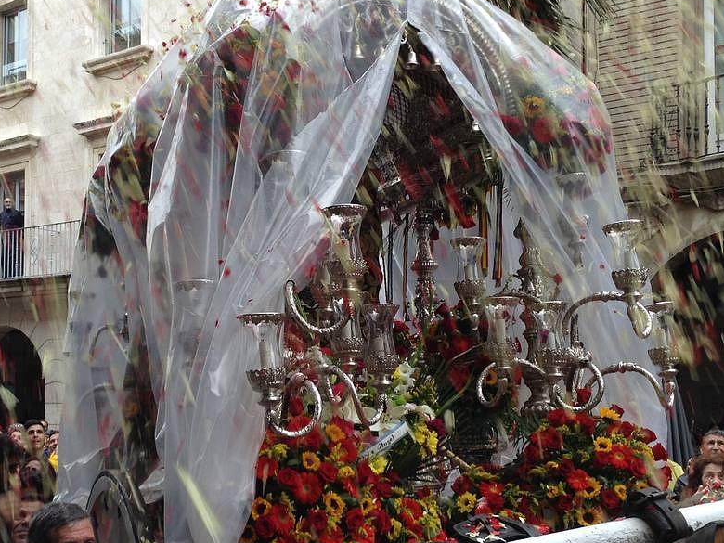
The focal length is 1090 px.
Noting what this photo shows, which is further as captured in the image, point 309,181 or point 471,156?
point 471,156

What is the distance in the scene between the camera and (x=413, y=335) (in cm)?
633

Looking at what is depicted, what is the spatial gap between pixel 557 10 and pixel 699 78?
11.5ft

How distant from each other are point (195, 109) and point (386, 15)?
0.99 m

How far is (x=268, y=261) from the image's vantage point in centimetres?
439

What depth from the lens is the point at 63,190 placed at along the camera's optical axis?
1910 centimetres

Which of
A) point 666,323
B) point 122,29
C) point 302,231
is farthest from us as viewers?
point 122,29

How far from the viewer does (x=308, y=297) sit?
629 cm

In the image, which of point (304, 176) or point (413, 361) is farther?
point (413, 361)

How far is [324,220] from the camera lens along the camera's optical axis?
14.6ft

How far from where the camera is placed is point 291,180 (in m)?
4.54

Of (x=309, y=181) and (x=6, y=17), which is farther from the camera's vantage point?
(x=6, y=17)

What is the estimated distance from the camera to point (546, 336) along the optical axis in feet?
18.0

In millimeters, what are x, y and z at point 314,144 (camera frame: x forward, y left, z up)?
(4667, 204, 538)

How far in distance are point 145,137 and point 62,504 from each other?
221cm

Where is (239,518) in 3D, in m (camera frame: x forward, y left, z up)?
(4.16, 0.47, -0.95)

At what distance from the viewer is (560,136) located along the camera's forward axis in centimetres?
501

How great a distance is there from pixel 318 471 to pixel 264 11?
199 cm

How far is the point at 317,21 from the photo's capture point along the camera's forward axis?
481cm

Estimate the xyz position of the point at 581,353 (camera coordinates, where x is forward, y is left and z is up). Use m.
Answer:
(5.30, -1.06, -0.39)

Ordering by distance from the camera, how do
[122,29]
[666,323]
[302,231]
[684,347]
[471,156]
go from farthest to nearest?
[122,29]
[684,347]
[471,156]
[666,323]
[302,231]

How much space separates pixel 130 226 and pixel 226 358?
1301mm

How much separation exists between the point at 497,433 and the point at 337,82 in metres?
2.32
